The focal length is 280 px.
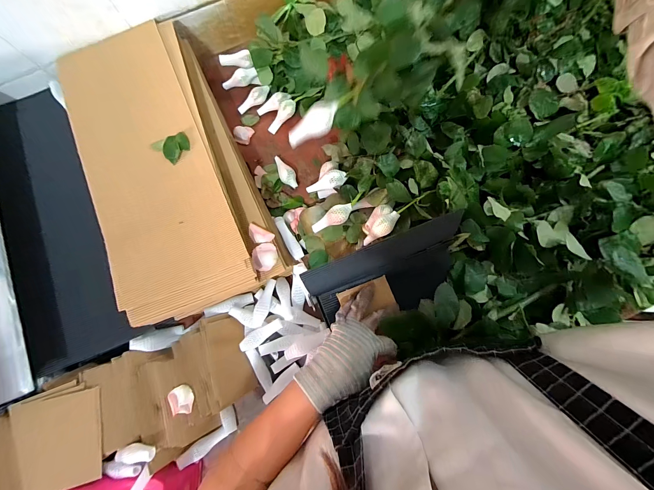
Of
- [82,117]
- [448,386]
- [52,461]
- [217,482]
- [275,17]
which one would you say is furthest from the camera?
[275,17]

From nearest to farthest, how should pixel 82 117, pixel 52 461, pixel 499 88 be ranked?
pixel 52 461 → pixel 82 117 → pixel 499 88

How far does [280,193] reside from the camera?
1.933 feet

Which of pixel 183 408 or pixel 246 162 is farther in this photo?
pixel 246 162

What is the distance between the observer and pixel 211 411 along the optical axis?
0.47m

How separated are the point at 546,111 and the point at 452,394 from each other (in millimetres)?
512

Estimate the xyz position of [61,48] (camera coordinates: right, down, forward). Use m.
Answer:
(-0.526, -0.391, 0.546)

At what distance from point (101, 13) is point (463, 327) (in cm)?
84.0

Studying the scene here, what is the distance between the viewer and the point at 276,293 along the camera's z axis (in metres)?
0.54

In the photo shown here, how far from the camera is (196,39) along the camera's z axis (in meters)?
0.62

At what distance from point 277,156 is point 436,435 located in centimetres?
54.4

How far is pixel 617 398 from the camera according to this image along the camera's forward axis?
17.8 centimetres

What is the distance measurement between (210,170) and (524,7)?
2.357 ft

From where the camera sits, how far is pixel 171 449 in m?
0.47

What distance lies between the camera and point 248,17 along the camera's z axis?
2.102ft

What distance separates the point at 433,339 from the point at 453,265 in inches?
4.68

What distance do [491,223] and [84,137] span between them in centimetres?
71.4

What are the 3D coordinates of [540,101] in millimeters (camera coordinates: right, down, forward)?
(372, -251, 482)

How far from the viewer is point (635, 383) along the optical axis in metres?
0.18

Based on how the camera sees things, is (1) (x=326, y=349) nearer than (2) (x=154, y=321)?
Yes

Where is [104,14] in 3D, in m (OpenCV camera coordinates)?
(-0.425, -0.442, 0.527)

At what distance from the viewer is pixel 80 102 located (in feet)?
1.70

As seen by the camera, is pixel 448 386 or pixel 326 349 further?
pixel 326 349
